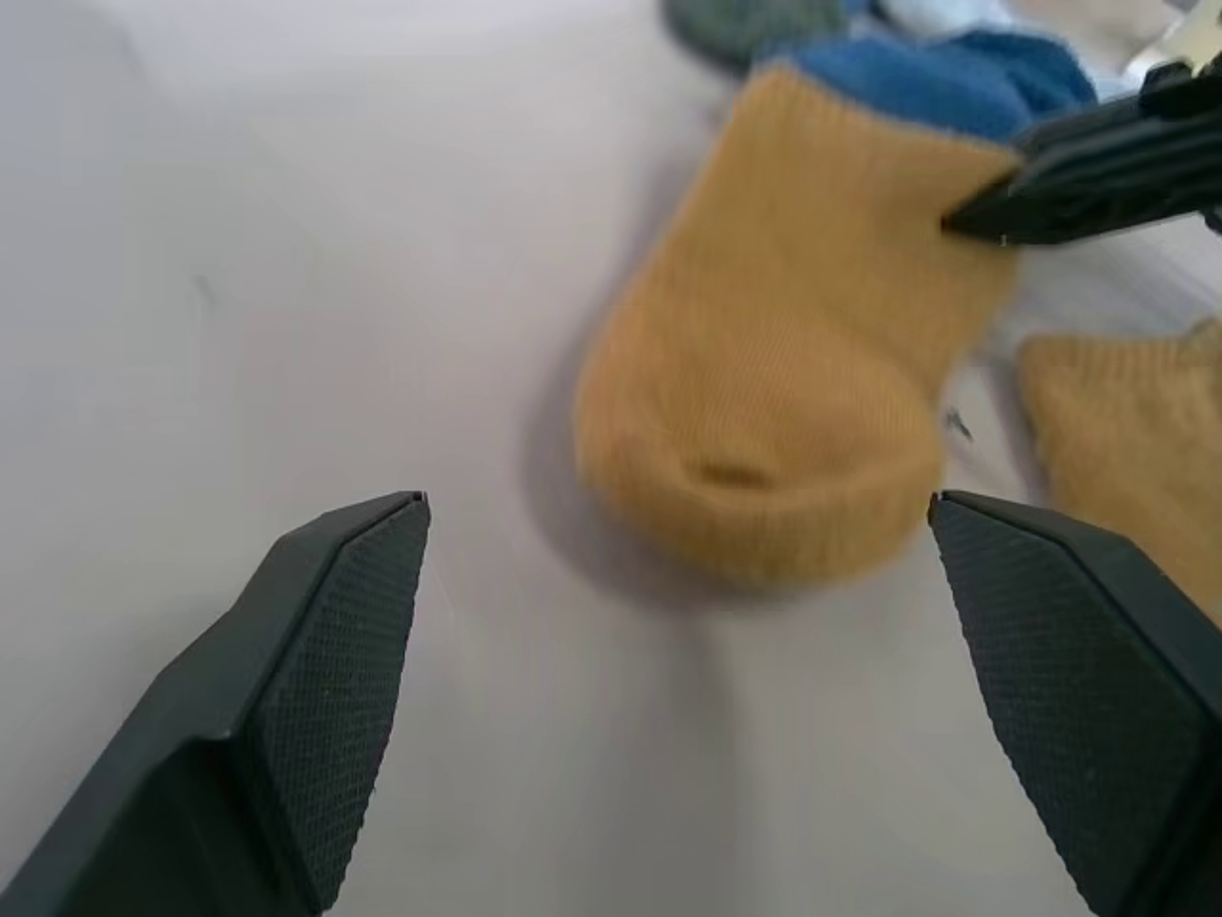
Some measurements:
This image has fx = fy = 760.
[INFO] the sock located at <757, 425> aperture needed: 76 mm
[INFO] spatial distance the sock located at <757, 425> to the cloth located at <978, 85>: 159 mm
[INFO] depth reading for the sock located at <757, 425>: 147 mm
